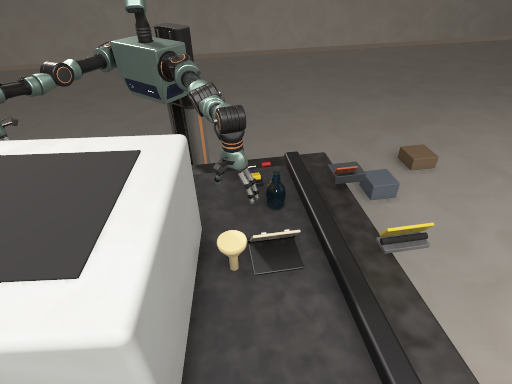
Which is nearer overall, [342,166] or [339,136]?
[342,166]

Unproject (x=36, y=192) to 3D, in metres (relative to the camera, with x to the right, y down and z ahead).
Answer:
(-0.418, 0.001, 0.612)

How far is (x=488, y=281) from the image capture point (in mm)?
1912

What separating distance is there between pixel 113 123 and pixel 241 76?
224.9 cm

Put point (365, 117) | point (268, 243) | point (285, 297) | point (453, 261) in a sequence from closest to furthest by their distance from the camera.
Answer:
1. point (285, 297)
2. point (268, 243)
3. point (453, 261)
4. point (365, 117)

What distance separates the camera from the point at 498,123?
3.62 metres

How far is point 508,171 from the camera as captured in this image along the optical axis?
2.84m

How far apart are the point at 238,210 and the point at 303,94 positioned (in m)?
3.73

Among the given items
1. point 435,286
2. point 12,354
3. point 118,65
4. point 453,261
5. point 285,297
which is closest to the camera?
point 12,354

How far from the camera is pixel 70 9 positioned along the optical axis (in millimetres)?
5617

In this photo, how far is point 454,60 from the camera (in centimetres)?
566.5

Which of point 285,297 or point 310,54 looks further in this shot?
point 310,54

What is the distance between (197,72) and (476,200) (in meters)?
2.39

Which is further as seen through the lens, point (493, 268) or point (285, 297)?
point (493, 268)

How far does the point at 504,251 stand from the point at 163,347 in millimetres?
2374

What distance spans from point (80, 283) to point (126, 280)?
0.206ft

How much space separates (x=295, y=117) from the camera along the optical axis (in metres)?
3.85

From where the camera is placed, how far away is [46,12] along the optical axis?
5.59m

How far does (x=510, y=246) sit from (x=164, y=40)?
8.020ft

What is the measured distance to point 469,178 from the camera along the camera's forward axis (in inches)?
108.92

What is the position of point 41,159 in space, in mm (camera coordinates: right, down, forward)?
(-475, -72, 711)

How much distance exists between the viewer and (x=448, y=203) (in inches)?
98.49

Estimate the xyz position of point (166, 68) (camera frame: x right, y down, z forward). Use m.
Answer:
(-0.379, -0.523, 1.360)
